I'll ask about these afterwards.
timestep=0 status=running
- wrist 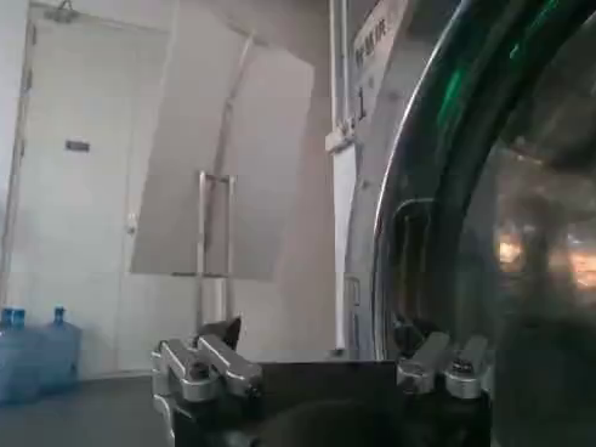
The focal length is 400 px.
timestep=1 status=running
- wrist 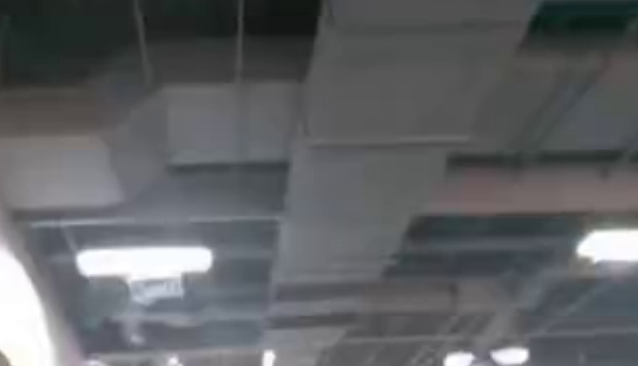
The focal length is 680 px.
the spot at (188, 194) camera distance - 4.65m.
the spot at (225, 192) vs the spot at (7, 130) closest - The spot at (7, 130).
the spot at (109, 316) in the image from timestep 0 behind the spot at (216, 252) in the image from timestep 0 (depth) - 1.41m.
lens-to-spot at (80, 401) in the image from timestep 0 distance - 2.18m.
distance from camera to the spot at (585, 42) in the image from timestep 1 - 4.27m.
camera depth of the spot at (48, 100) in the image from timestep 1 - 3.92m.
